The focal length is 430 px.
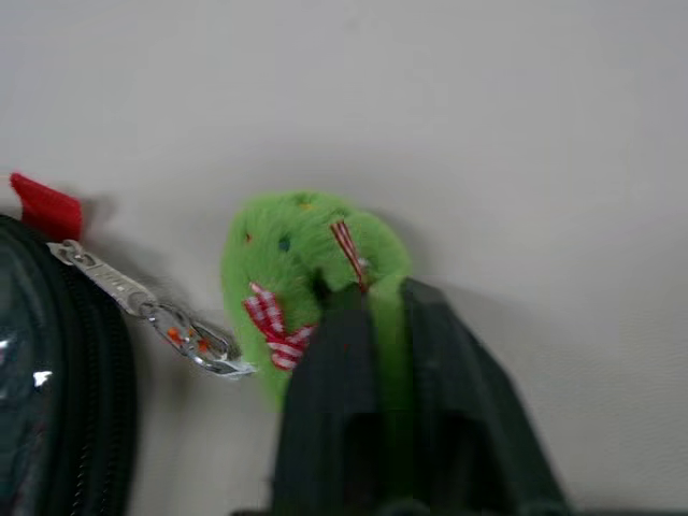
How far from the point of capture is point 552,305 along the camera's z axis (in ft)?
0.34

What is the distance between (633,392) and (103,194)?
6.55 inches

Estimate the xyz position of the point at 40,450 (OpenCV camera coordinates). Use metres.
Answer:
(-0.063, 0.041, 0.088)

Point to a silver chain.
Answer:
(152, 312)

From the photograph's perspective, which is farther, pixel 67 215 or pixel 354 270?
pixel 67 215

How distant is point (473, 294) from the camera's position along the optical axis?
108 mm

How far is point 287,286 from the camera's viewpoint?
97 mm

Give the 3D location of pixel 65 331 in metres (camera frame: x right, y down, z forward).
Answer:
(-0.065, 0.017, 0.099)

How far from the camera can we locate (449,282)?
11.0 centimetres

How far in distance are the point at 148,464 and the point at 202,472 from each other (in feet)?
0.05

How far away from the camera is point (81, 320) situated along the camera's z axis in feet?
0.34

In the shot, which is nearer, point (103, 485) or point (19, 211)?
point (103, 485)

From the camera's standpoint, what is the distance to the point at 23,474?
8.7cm

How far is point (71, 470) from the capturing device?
8.9cm

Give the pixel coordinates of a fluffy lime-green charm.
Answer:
[306,274]

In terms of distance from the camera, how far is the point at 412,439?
0.227 ft

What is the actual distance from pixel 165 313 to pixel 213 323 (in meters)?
0.01

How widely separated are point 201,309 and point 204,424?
0.03 m

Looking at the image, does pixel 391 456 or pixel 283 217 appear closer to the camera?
pixel 391 456
